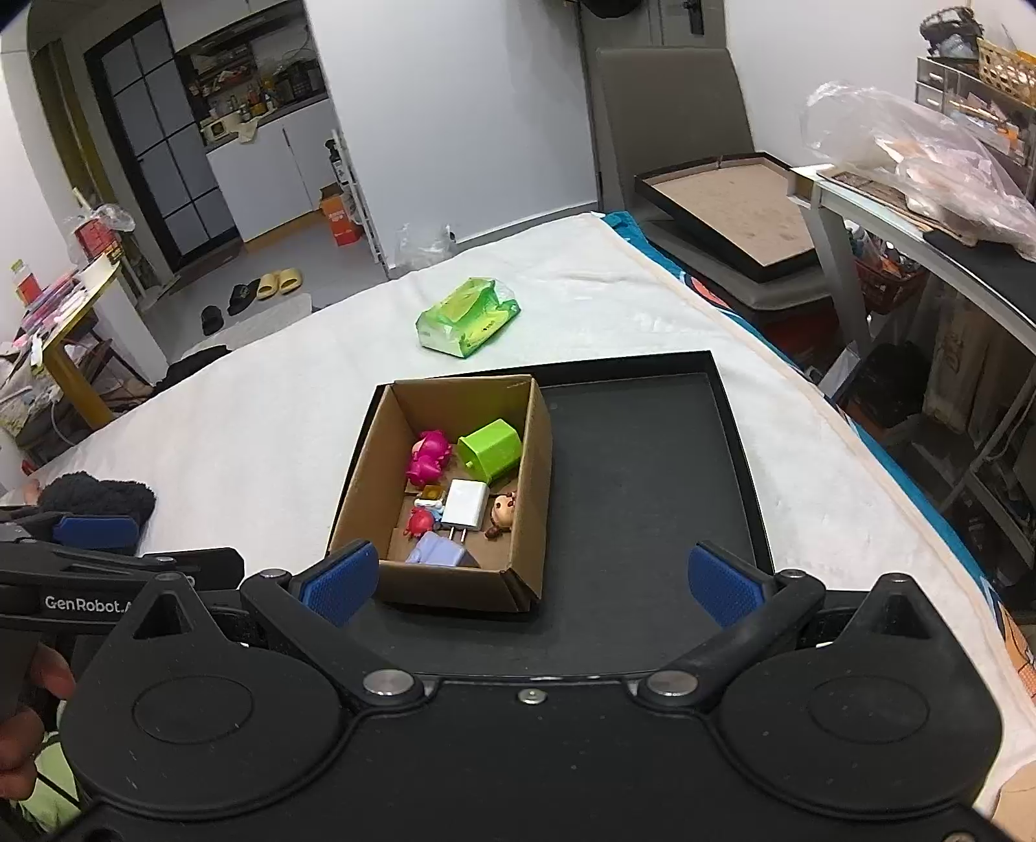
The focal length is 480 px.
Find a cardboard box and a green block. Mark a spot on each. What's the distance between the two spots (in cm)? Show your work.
Cardboard box: at (451, 405), depth ~ 47.2 cm
Green block: at (491, 451), depth ~ 44.4 cm
Gap in the image plane ~ 6.1 cm
Depth gap = 47.2 - 44.4 = 2.8 cm
Total distance = sqrt(gap in the image plane**2 + depth gap**2) = sqrt(6.1**2 + 2.8**2) = 6.7 cm
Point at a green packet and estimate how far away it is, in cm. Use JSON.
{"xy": [458, 326], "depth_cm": 62.9}
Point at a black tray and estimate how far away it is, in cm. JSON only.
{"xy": [653, 478], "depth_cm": 45.8}
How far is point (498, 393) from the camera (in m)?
0.457
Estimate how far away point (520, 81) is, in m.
1.368
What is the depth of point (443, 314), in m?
0.628
